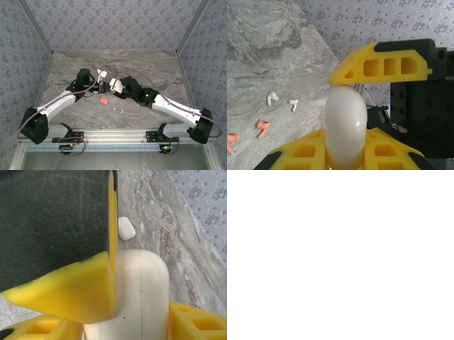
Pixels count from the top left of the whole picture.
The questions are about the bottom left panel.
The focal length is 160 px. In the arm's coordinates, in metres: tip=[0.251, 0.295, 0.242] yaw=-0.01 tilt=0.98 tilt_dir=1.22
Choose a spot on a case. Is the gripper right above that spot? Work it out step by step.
Case: pixel (142, 291)
Going straight down, the gripper lands at: (124, 310)
Error right in the image ≈ -0.002 m
Error up in the image ≈ 0.007 m
Image right, in the arm's axes = (cos(yaw), sin(yaw)) = (cos(-0.01), sin(-0.01)) = (1.000, -0.010)
Image up, in the arm's axes = (-sin(yaw), cos(yaw)) = (0.010, 1.000)
Move = error right * image right + error up * image up = -0.002 * (1.000, -0.010) + 0.007 * (0.010, 1.000) = (-0.002, 0.007) m
Goal = tip + move = (0.251, 0.295) + (-0.002, 0.007) = (0.249, 0.302) m
Distance to move = sqrt((-0.002)^2 + 0.007^2) = 0.007 m
Lined up (within 0.02 m)? 0.007 < 0.02, so yes
